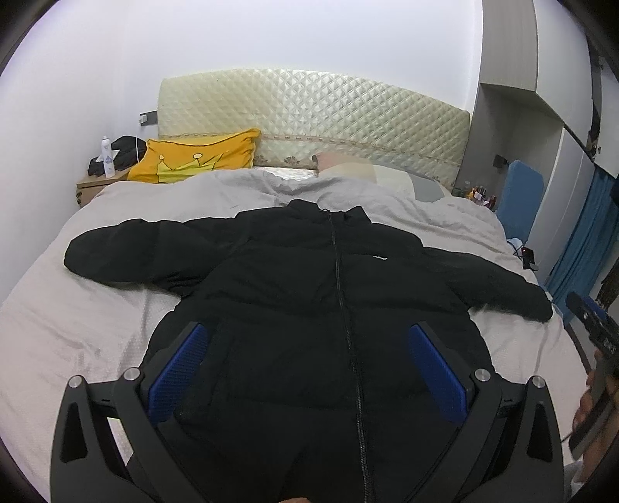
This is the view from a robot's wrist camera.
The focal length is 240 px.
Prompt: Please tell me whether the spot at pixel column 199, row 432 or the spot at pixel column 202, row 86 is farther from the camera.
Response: spot at pixel column 202, row 86

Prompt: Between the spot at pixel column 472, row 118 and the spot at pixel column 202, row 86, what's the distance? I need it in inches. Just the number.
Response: 56.1

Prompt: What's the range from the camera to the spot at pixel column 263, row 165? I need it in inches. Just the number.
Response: 42.9

